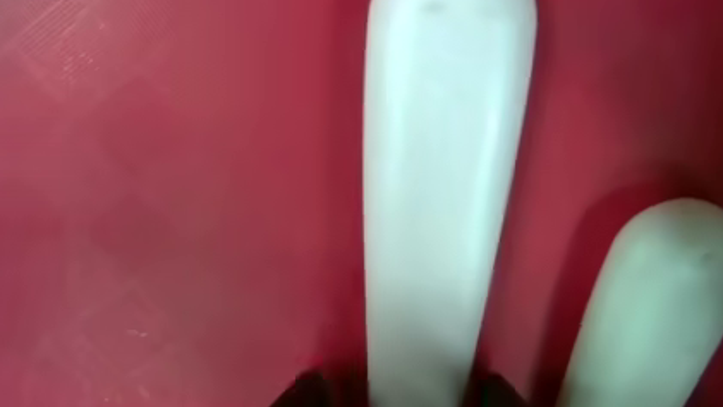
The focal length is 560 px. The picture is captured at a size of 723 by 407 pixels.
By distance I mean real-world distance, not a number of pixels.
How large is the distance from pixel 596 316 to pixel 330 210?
4.4 cm

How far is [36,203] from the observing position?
90 mm

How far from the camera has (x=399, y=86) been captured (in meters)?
0.07

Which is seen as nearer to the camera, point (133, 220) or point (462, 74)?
point (462, 74)

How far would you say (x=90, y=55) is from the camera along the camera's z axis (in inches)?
3.24

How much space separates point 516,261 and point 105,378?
0.240ft

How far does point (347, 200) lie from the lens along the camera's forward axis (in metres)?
0.09

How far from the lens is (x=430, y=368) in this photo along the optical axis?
8.2 cm

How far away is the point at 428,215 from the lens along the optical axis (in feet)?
0.24

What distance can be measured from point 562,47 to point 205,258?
63mm

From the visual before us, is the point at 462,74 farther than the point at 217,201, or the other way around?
the point at 217,201

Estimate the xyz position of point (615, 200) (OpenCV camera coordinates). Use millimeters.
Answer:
(38, -1, 81)

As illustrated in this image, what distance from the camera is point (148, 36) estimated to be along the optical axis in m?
0.08

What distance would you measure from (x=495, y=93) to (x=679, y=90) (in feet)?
0.10

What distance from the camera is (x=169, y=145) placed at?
0.282 feet

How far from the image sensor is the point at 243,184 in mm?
87

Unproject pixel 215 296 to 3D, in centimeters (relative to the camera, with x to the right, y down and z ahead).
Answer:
(-2.4, 1.5, 9.4)

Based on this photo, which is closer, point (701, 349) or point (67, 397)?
point (701, 349)

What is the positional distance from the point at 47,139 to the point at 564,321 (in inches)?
3.35

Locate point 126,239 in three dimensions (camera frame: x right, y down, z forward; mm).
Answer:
(-37, 6, 91)

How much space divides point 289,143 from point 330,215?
0.01 m
